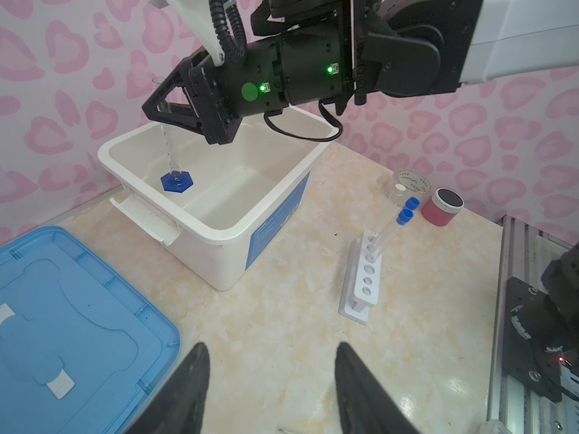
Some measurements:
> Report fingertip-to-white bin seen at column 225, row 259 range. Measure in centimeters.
Something like 22.8 cm.
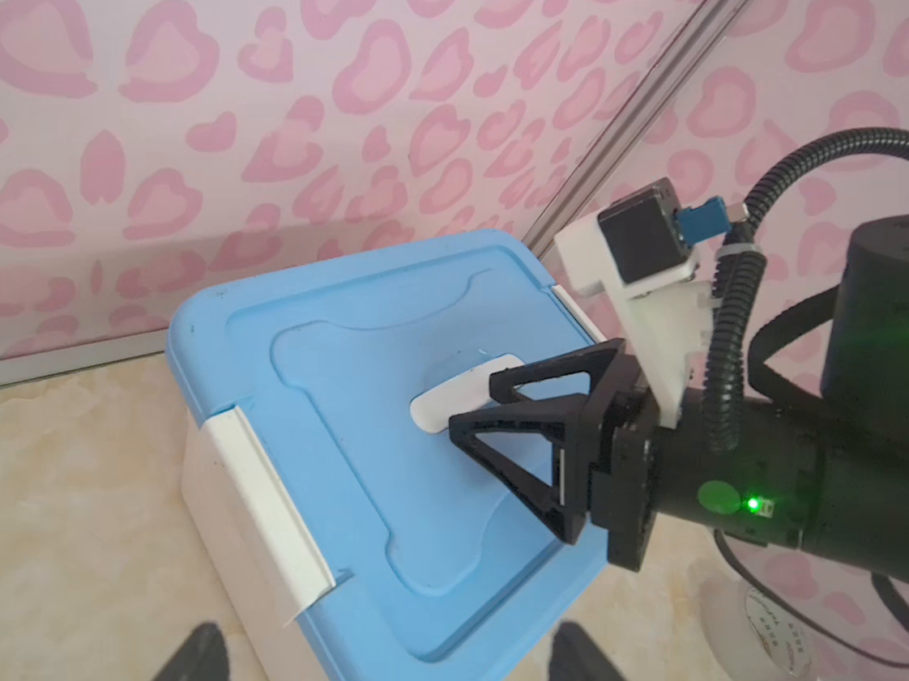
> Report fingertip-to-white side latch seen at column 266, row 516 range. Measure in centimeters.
Something like 16.5 cm.
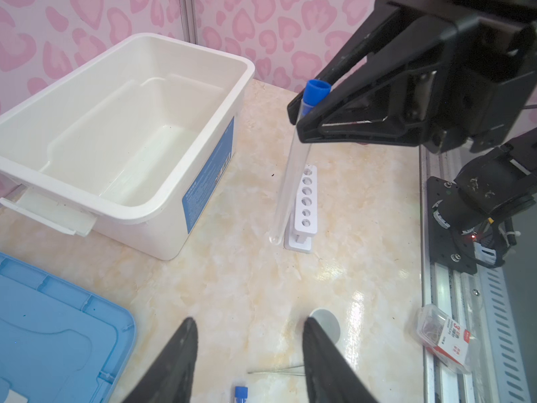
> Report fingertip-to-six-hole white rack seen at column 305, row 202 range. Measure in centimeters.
Something like 31.9 cm.
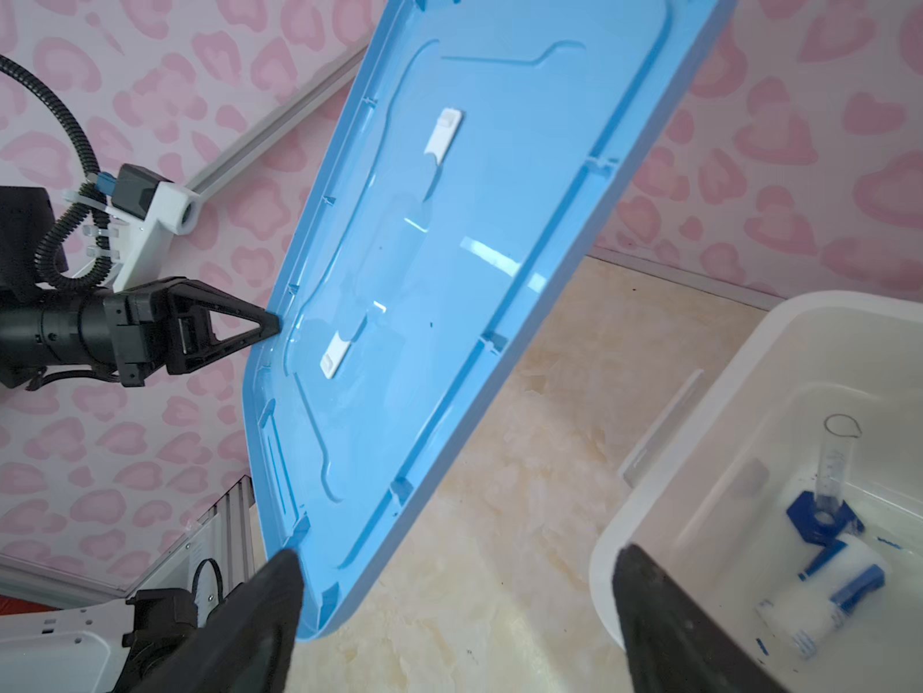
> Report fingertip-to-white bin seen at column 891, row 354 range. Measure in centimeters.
Something like 29.6 cm.
